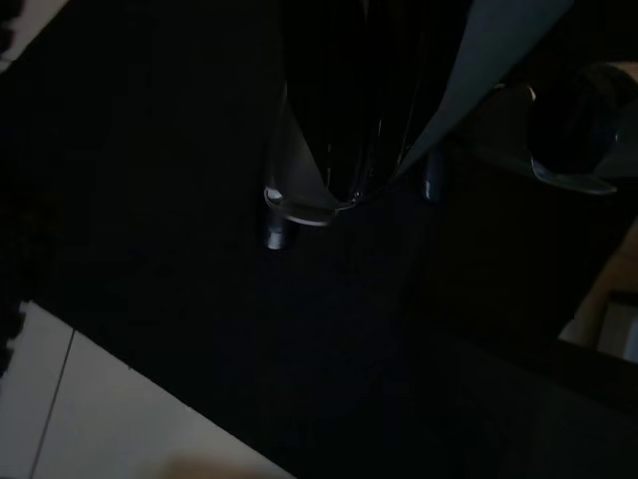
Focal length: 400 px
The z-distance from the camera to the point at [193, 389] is 62.5 cm.
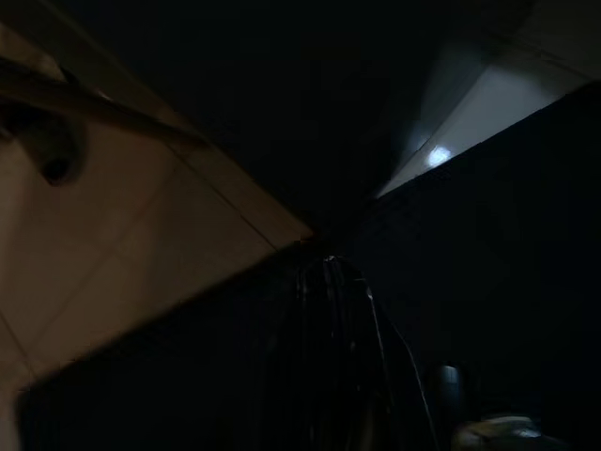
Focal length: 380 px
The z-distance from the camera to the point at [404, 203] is 66.8 cm.
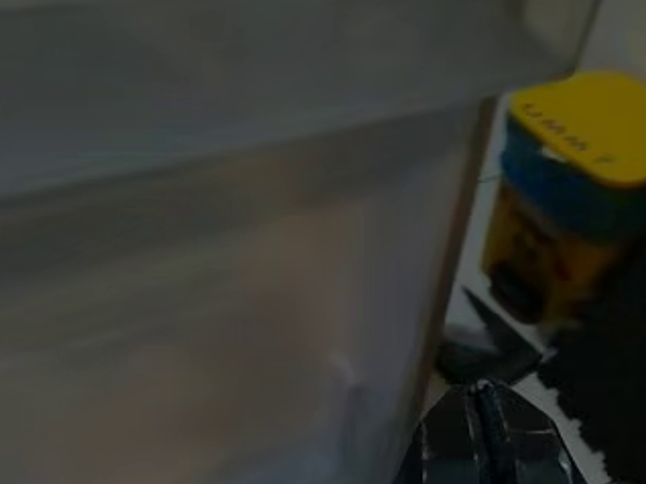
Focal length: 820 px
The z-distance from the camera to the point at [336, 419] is 55.6 cm.
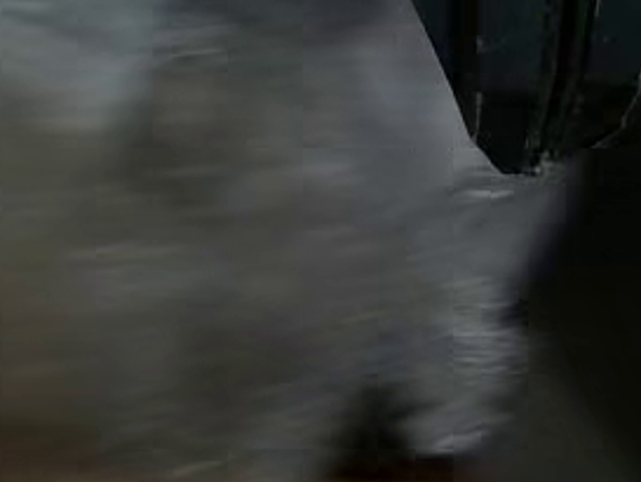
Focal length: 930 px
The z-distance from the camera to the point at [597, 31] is 8.1 cm.
